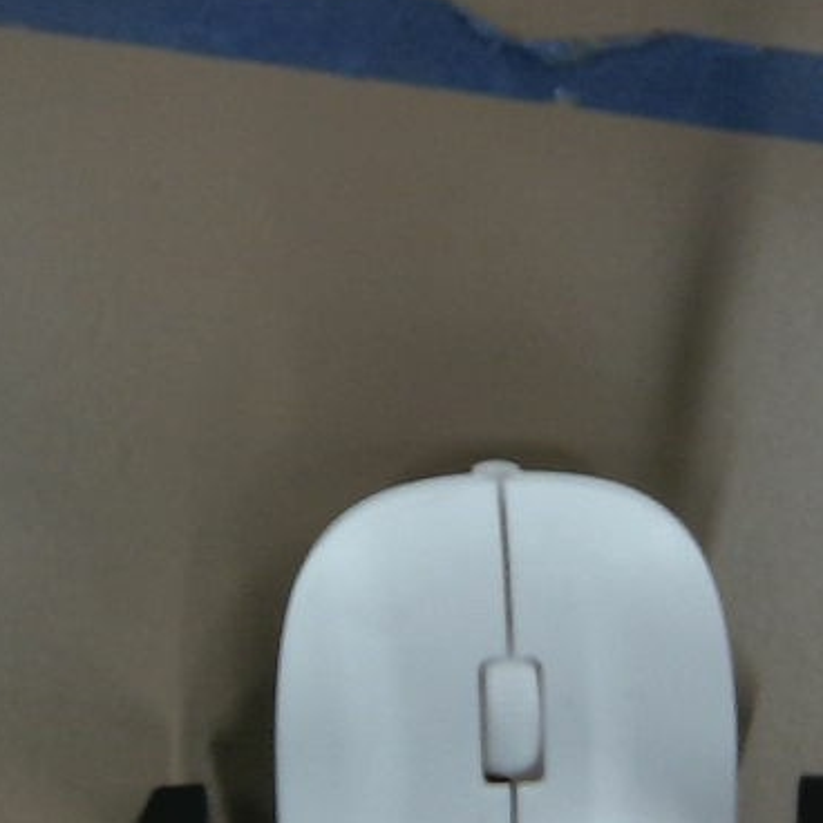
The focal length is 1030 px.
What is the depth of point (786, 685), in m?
0.148
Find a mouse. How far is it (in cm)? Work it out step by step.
Location: (508, 754)
Endpoints: (276, 716), (734, 716)
Size in pixels = 734 - 276 = 458 px
Actual size ≈ 5.7 cm
Depth = focal length · actual size / size in pixels = 1030 · 5.7 / 458 = 12.8 cm
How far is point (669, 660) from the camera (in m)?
0.126
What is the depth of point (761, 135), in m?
0.123
